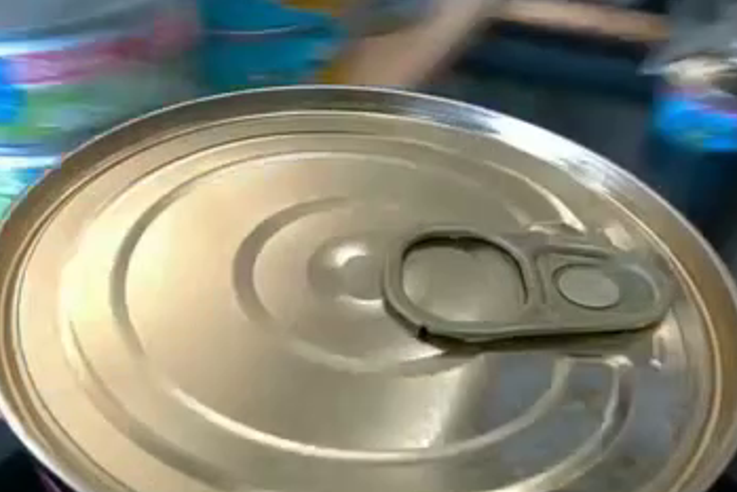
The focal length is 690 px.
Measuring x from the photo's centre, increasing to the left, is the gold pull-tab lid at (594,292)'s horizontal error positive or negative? Negative.
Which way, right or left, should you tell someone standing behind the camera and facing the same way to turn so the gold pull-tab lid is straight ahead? Right.
